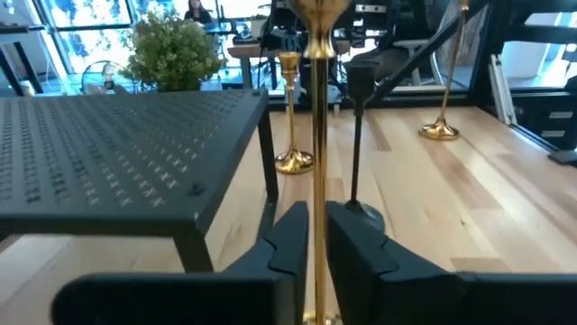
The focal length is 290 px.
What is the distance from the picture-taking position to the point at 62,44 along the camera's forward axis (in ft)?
13.27

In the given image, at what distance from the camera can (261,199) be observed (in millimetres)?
388

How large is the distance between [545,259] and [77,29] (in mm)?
5224

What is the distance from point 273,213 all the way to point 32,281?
0.25 metres

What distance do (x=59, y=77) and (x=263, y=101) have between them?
528.2cm

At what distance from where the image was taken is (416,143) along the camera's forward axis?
1.682ft

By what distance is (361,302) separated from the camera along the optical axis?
0.07 meters

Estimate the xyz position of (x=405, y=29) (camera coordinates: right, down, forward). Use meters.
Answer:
(0.630, -0.753, 1.601)

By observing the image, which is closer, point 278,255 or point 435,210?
point 278,255

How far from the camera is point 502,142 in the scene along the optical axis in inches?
19.78

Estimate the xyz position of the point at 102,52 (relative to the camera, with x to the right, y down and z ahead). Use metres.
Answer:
(-2.658, -1.591, 4.073)

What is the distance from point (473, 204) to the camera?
0.35 m

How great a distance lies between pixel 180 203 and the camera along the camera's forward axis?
13.4cm

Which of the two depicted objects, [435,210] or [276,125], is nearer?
[435,210]

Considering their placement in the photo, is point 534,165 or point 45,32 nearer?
point 534,165

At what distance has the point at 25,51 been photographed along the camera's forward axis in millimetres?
3819

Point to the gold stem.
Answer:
[317,153]

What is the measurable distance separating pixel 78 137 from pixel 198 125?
9.0 cm
